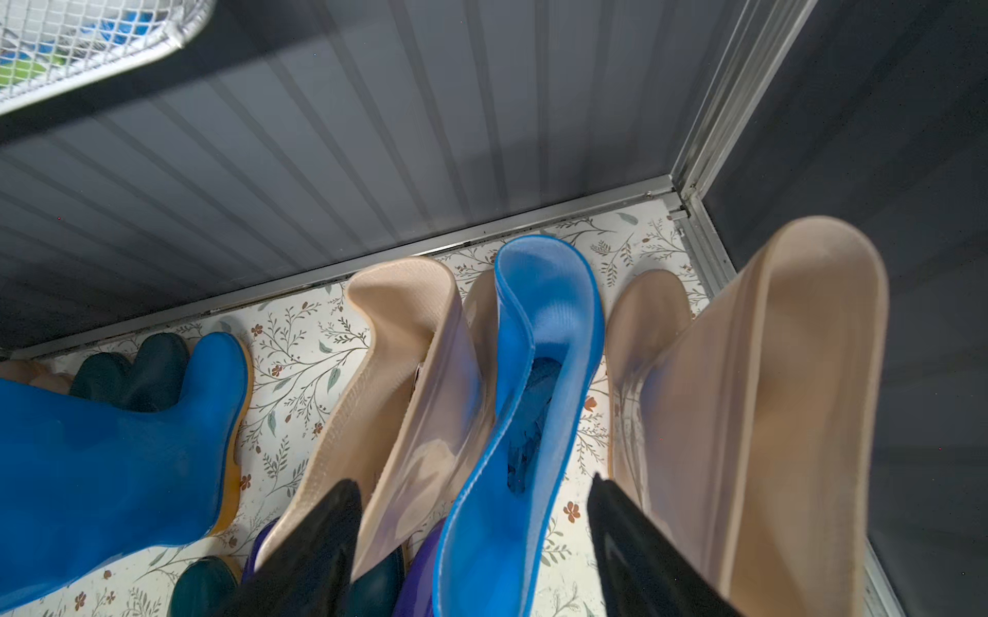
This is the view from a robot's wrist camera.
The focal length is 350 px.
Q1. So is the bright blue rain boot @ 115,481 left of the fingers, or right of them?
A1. left

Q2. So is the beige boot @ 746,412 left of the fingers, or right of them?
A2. right

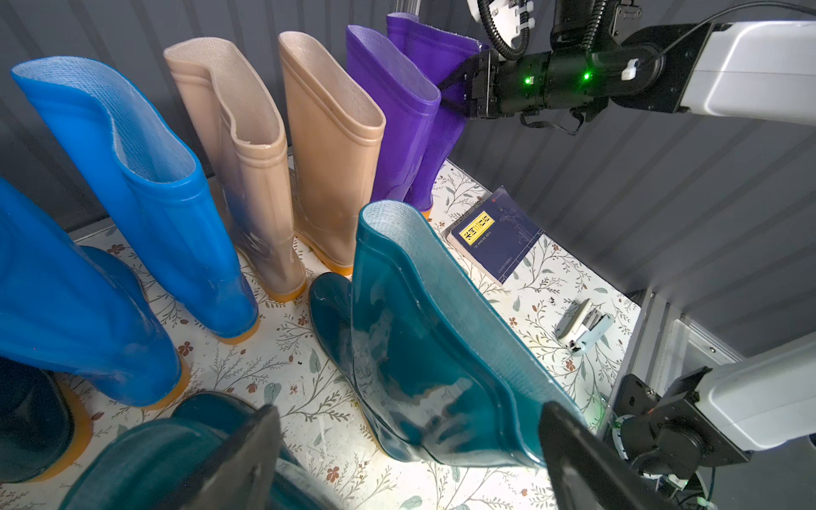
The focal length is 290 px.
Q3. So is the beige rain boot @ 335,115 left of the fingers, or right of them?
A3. left

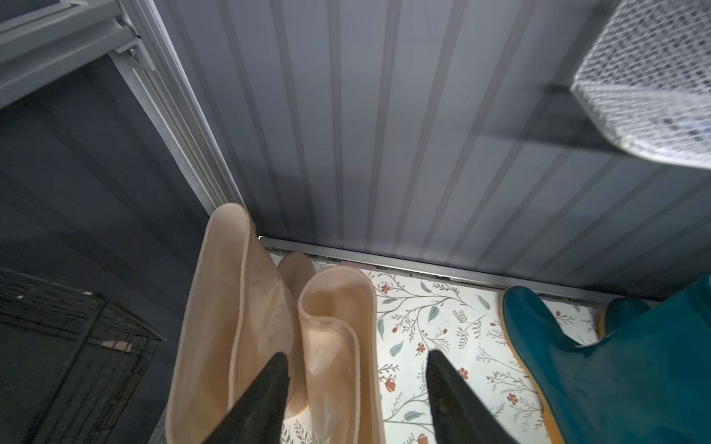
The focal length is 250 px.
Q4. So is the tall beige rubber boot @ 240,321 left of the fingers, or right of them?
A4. left

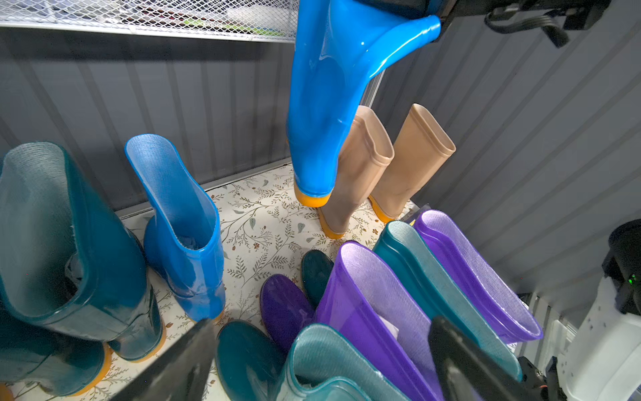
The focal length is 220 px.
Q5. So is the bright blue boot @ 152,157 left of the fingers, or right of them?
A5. left

